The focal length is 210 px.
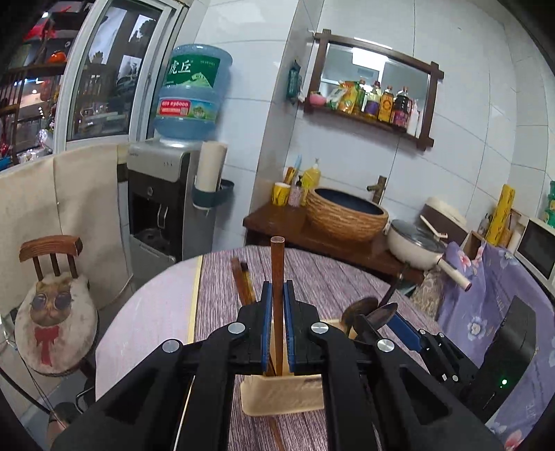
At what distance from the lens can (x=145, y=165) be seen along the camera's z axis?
636 mm

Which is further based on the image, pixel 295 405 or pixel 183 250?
pixel 183 250

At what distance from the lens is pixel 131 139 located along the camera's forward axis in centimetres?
68.7

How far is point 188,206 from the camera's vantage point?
71.9 centimetres

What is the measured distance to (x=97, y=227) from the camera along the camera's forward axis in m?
0.627

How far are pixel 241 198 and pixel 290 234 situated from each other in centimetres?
27.1

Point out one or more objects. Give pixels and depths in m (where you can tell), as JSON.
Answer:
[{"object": "cat cushion", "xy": [55, 326]}, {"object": "brown wooden chopstick", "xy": [278, 263]}, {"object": "cream utensil holder", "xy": [281, 395], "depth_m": 0.177}, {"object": "water dispenser", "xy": [163, 205]}]

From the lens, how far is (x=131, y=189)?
0.711 m

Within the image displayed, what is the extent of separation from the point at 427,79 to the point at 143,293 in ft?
5.066

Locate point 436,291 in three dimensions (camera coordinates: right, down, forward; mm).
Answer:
(664, 247, 686)

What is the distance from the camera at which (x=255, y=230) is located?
33.33 inches

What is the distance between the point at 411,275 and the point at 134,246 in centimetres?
118.9

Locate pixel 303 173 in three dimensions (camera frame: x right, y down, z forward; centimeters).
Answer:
(14.3, -33.5, 116.4)

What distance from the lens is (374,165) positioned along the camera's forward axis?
1036 millimetres

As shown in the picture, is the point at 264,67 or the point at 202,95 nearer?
the point at 202,95

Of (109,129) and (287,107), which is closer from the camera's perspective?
(109,129)

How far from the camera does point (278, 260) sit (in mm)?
107

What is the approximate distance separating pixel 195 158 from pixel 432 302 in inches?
42.61
